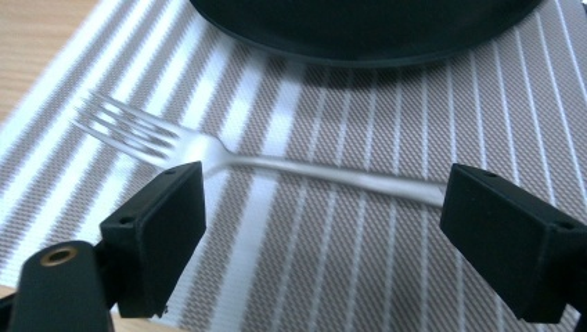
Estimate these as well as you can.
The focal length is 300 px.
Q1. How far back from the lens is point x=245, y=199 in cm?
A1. 13.1 centimeters

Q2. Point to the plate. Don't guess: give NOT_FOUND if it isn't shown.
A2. x=359, y=32

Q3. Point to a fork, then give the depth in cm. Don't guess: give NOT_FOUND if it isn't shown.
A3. x=277, y=165, 13.3 centimeters

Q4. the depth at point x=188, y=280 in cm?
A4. 11.6 centimeters

